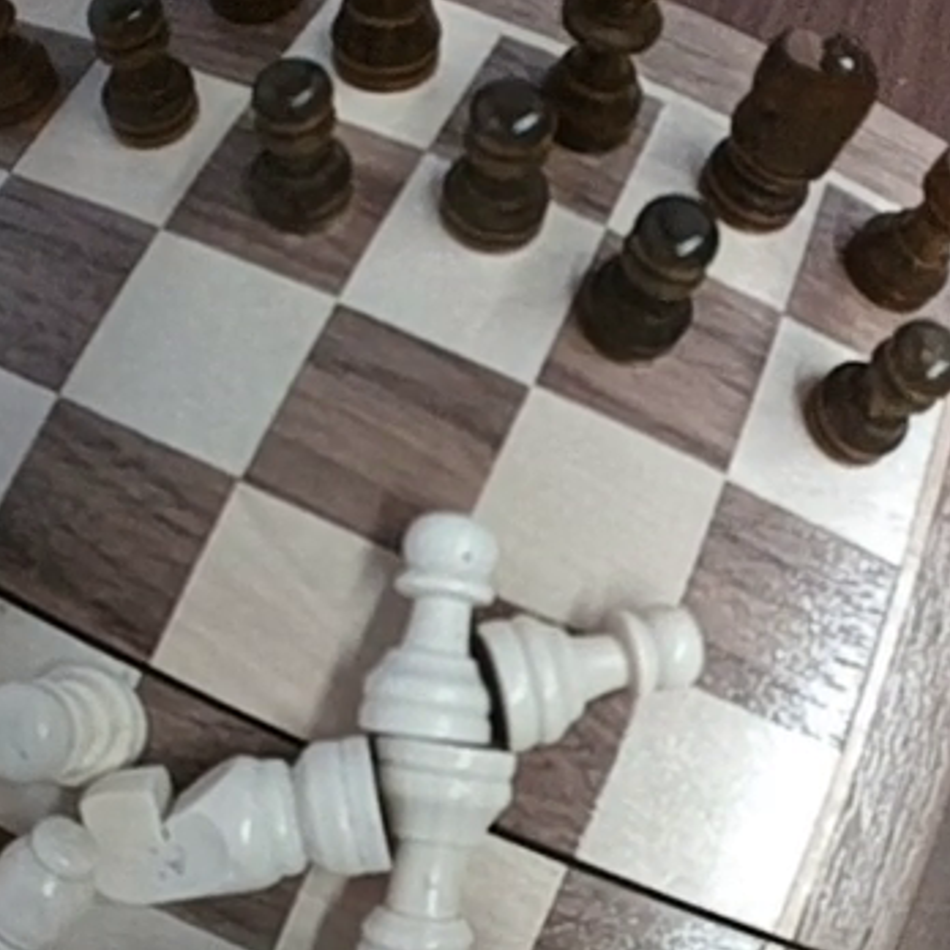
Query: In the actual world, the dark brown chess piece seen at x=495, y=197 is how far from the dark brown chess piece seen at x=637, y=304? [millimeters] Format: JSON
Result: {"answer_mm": 25}
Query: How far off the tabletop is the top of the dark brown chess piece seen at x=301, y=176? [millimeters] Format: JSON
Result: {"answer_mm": 51}
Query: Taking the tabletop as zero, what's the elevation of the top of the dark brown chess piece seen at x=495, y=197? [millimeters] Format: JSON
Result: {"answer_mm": 52}
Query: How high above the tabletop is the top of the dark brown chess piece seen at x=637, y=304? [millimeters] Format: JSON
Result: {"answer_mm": 52}
